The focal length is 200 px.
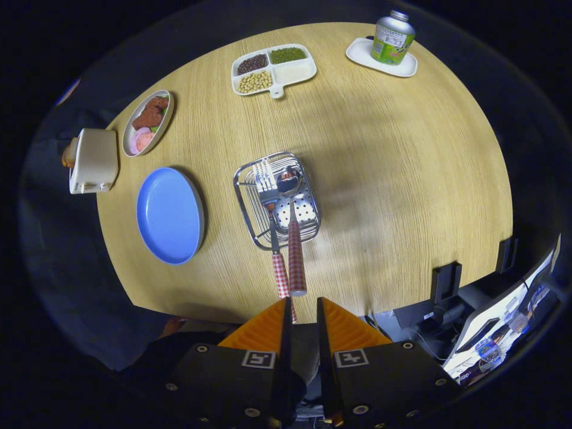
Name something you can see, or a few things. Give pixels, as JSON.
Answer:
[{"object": "green bottle", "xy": [392, 39]}, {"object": "wire holder", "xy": [251, 224]}]

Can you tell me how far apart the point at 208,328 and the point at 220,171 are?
1.252 feet

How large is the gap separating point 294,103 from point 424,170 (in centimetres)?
23.1

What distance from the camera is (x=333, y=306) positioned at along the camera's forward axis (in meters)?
0.114

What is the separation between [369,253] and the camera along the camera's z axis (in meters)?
0.261

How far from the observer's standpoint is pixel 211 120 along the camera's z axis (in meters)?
0.306

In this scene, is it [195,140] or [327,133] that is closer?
[327,133]

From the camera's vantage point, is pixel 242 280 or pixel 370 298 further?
pixel 242 280

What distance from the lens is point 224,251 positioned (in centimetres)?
32.7

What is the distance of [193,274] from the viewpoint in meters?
0.359

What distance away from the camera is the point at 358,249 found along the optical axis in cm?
26.5

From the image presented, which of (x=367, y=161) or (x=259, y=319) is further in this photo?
(x=367, y=161)

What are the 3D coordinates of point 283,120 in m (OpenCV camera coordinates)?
(-0.006, -0.168, 0.272)

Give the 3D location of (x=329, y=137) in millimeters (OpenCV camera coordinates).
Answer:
(60, -129, 257)

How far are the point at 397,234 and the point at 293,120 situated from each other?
0.249 metres

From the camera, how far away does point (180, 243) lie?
0.348 meters

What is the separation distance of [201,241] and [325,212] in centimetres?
22.1

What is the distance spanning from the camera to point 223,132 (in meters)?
0.302
